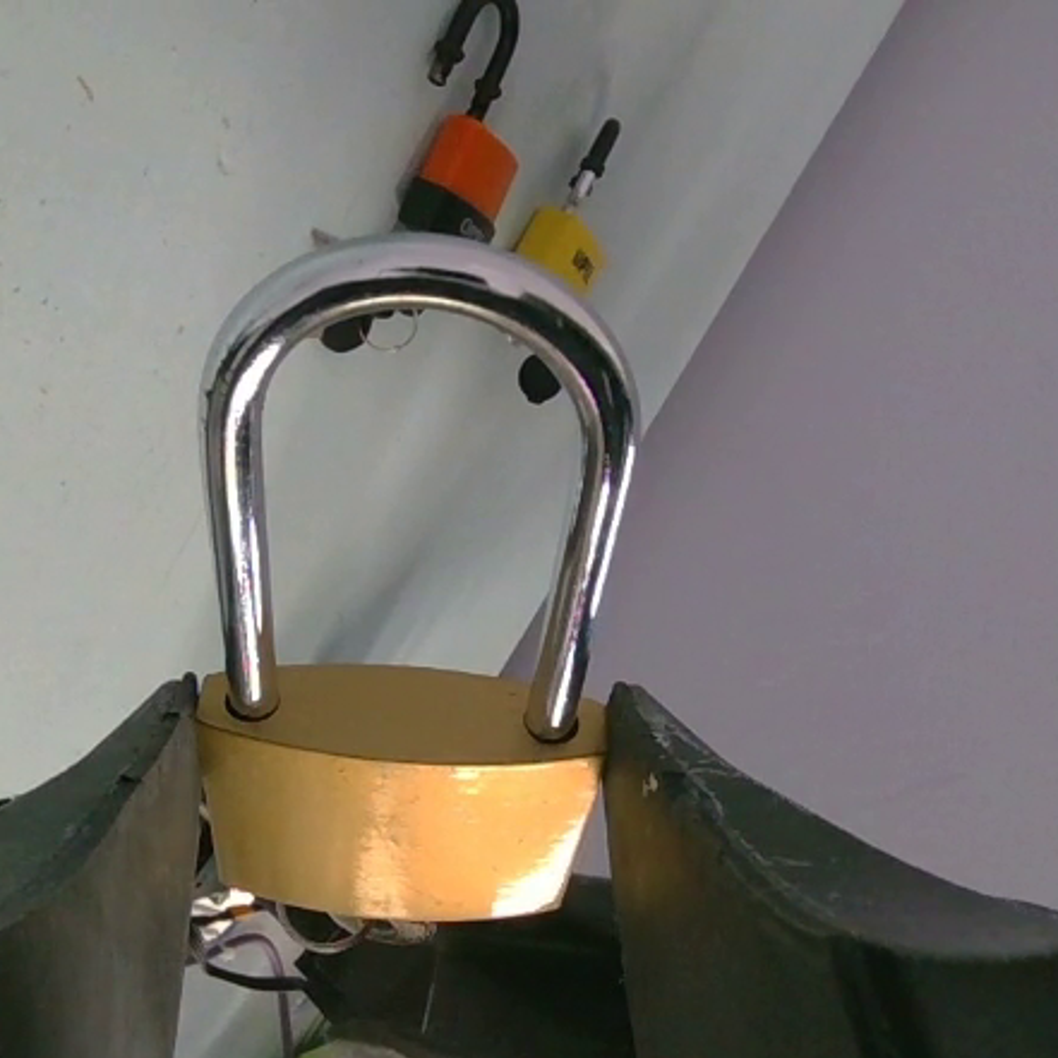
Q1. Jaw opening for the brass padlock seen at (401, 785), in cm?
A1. 4.9 cm.

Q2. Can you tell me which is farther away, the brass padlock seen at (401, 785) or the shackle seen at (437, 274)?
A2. The brass padlock.

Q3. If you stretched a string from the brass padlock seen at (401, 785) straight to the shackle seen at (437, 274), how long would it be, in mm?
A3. 62 mm.

